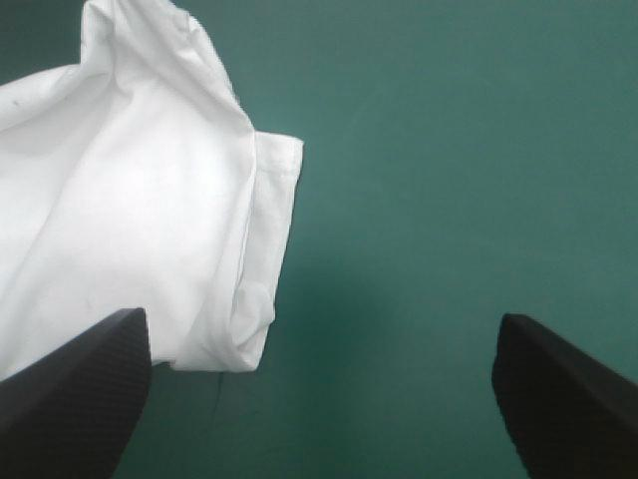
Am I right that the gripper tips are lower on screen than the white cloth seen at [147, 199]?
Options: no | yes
yes
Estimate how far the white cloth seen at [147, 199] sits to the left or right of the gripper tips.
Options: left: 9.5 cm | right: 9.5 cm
left: 9.5 cm
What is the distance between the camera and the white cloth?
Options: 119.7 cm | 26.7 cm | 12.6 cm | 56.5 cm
26.7 cm
